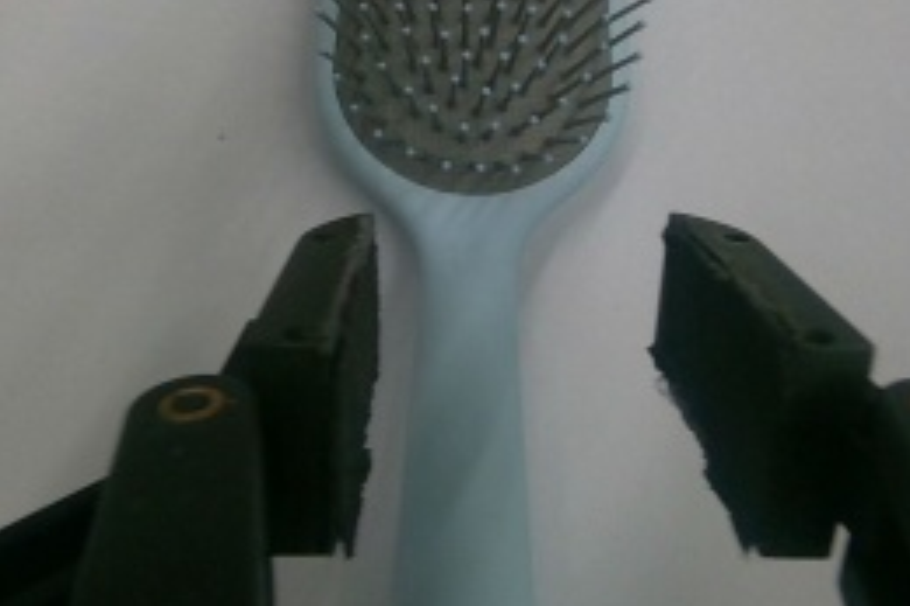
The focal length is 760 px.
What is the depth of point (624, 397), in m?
0.175
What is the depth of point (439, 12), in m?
0.164
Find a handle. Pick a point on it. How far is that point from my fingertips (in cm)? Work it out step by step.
Where the fingertips would meet: at (519, 278), depth ≈ 11.4 cm
Handle: at (463, 562), depth ≈ 13.3 cm
Forward = object depth − fingertip depth = 13.3 − 11.4 = 1.9 cm
Right of the fingertips ≈ -0.8 cm
Down from the fingertips ≈ 5.1 cm
Straight-line distance = √(forward² + right² + down²) = √(1.9² + (-0.8)² + 5.1²) = 5.5 cm
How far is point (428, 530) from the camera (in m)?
0.135
